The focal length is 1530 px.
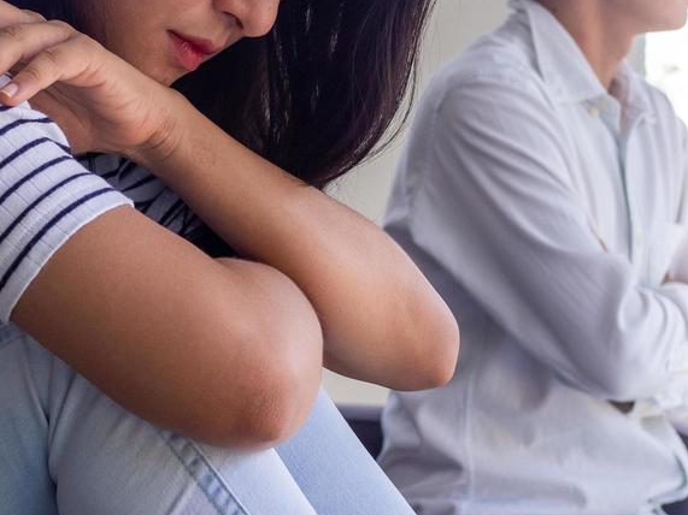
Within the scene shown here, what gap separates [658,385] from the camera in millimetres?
1799

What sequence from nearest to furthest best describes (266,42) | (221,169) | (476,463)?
(221,169), (266,42), (476,463)

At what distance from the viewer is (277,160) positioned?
1.34 m

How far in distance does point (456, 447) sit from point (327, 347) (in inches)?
25.3

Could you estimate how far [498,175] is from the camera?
180 centimetres

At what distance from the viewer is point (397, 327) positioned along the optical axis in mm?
1159

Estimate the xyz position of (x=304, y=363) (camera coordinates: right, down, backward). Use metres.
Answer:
(-0.02, 0.06, -0.93)

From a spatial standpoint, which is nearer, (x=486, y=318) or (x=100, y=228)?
(x=100, y=228)

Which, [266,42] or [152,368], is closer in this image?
[152,368]

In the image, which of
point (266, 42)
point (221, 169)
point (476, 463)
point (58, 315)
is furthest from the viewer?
point (476, 463)

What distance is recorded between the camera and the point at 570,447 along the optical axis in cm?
177

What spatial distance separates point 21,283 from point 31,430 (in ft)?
0.36

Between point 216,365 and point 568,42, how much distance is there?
1.23 meters

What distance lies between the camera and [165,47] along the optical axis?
1157mm

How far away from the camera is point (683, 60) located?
3.39 meters

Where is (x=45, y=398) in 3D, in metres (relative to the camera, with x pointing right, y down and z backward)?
(-0.17, 0.08, -0.88)

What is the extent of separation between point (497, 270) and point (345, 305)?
72 centimetres

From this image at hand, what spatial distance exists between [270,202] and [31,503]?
28 cm

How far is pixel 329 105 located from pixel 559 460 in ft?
2.02

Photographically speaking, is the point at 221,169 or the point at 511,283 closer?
the point at 221,169

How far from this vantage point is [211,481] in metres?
0.86

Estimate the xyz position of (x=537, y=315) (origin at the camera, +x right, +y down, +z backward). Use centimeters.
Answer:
(22, 7, -176)

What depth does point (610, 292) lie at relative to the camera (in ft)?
5.64
